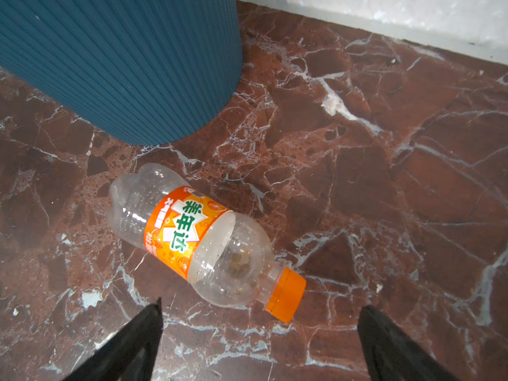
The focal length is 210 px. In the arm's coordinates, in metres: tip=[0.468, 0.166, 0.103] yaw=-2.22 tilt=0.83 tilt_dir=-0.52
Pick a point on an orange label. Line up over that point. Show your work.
Orange label: at (186, 213)
Spot straight below the gripper: (264, 303)
Offset right in the picture: about -0.051 m
Offset up in the picture: about 0.053 m
Picture right, in the arm's axes = (cos(yaw), sin(yaw)) = (cos(-2.22), sin(-2.22)) = (-0.605, -0.797)
Picture up, in the arm's axes = (-sin(yaw), cos(yaw)) = (0.797, -0.605)
Move = offset right * picture right + offset up * picture up = -0.051 * (-0.605, -0.797) + 0.053 * (0.797, -0.605) = (0.073, 0.009) m
New position = tip + move = (0.468, 0.166) + (0.073, 0.009) = (0.541, 0.175) m
Distance to move = sqrt(0.073^2 + 0.009^2) = 0.074 m
Already lined up (within 0.02 m)? 0.074 >= 0.02, so no
